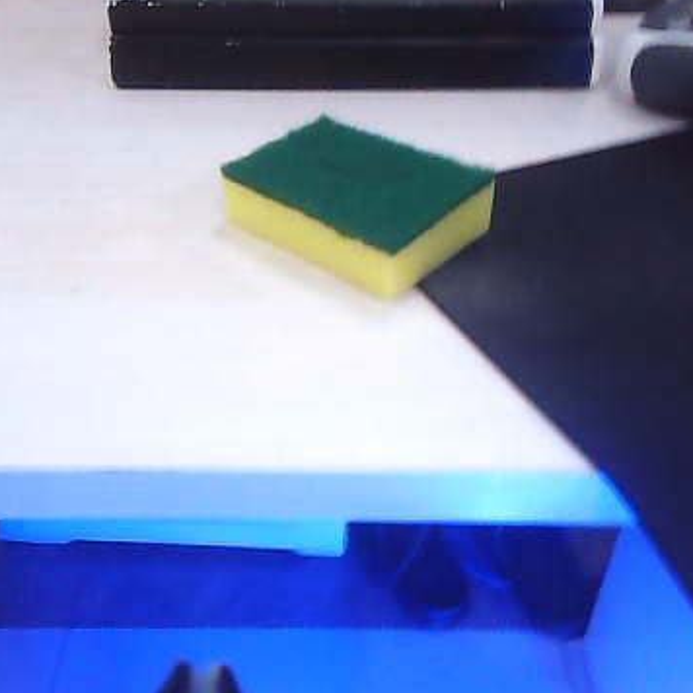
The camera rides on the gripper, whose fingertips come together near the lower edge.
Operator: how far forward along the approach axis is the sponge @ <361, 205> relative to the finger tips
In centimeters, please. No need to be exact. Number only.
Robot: 28
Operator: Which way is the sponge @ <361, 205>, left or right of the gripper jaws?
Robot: right
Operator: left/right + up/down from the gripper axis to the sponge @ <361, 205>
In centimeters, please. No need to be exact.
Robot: 4 right, then 6 down
